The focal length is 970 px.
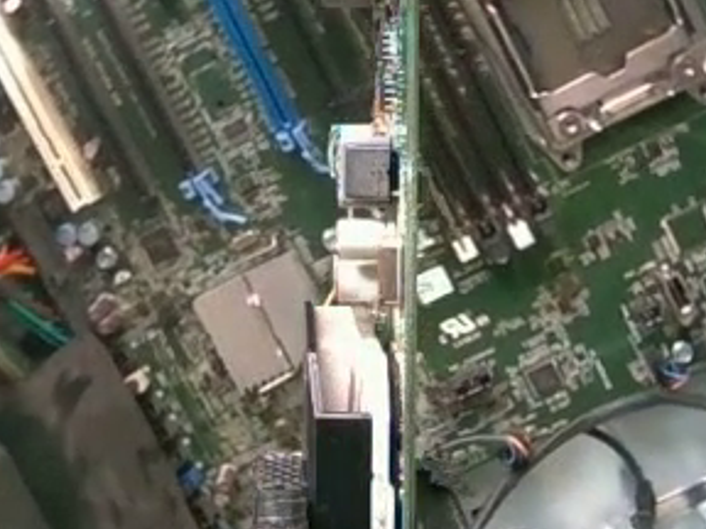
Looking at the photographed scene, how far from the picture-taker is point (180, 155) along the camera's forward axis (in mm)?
359

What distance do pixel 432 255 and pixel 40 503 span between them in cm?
16.9

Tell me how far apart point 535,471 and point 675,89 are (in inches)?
6.40

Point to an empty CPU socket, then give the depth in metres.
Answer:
[582,6], 0.349 metres

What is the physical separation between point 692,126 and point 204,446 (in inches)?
8.88

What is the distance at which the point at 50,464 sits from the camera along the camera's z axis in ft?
0.941

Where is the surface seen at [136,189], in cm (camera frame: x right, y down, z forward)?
(-8.3, -2.9, 36.4)

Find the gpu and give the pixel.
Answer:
(373, 204)

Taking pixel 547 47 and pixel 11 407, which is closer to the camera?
pixel 11 407

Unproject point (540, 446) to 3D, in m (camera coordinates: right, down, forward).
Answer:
(0.072, 0.070, 0.382)

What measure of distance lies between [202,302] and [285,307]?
0.032 metres

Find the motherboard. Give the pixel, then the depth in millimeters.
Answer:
(680,226), 369 millimeters

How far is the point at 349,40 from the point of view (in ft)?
1.155

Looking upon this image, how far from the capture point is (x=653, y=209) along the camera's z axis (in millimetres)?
368

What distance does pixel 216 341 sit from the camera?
1.217ft

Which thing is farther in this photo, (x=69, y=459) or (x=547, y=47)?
(x=547, y=47)

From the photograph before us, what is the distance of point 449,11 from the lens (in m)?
0.350

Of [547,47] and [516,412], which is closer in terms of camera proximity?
[547,47]

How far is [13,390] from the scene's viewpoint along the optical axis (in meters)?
0.295

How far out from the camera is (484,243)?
0.362 metres
